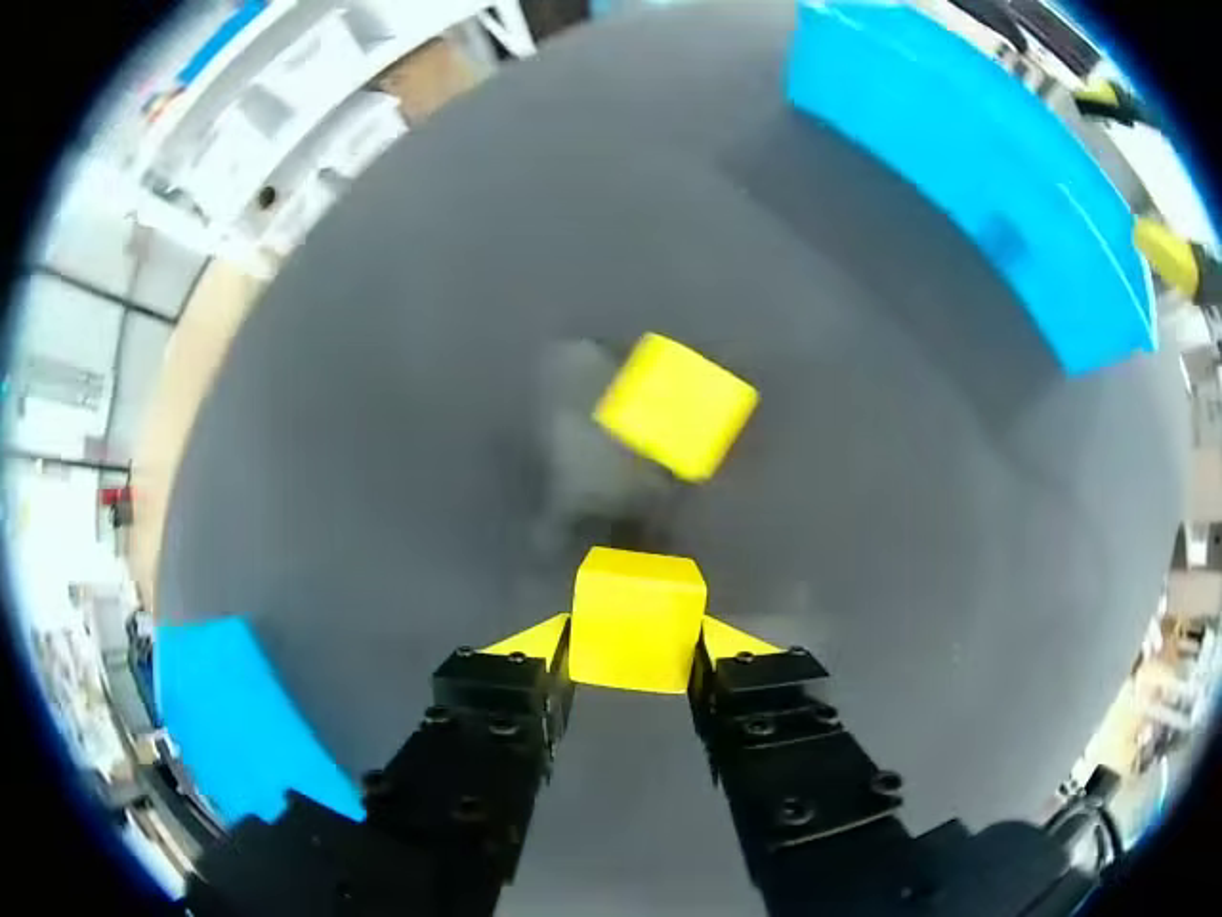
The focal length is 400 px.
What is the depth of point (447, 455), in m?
0.144
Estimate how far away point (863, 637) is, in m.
0.124
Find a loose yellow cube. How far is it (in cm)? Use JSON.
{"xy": [674, 405], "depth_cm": 10.7}
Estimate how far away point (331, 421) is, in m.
0.151
